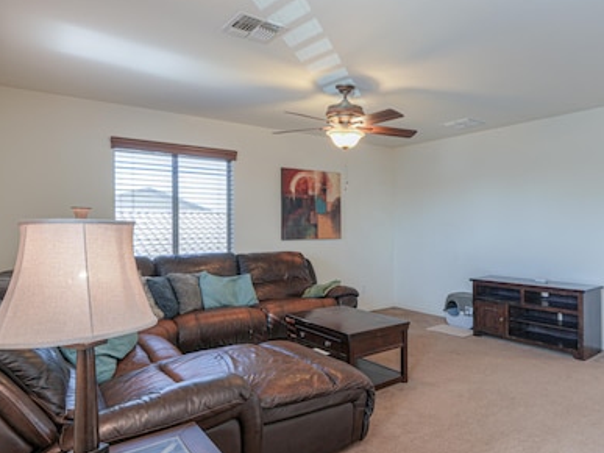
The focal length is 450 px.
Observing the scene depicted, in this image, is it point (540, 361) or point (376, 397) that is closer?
point (376, 397)

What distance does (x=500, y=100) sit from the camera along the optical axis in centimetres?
418

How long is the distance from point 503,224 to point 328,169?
2515 millimetres

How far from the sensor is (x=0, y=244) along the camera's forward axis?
4.57m

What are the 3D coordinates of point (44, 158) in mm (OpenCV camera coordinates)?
(-2397, -651, 4709)

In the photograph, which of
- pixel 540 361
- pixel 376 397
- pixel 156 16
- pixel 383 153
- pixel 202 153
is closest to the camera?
pixel 156 16

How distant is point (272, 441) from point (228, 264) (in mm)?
3065

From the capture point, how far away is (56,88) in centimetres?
452

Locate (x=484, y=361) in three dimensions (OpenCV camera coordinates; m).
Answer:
(1.78, 1.31, 4.10)

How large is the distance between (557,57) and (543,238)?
8.32 feet

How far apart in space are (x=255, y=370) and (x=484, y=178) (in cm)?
419

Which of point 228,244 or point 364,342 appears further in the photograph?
point 228,244

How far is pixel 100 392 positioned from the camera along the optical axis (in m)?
2.54

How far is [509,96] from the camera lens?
4.01 m

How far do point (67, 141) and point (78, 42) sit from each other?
66.8 inches

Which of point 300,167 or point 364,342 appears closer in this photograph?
point 364,342

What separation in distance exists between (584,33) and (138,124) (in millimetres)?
4311

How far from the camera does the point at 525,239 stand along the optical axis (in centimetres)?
510

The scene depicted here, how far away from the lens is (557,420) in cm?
280

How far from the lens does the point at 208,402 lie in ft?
6.49

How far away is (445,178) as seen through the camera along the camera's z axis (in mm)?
6161

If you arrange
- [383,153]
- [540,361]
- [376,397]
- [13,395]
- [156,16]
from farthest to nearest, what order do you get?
[383,153] > [540,361] > [376,397] > [156,16] > [13,395]

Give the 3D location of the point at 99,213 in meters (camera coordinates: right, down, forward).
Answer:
(-2.00, -0.14, 4.93)
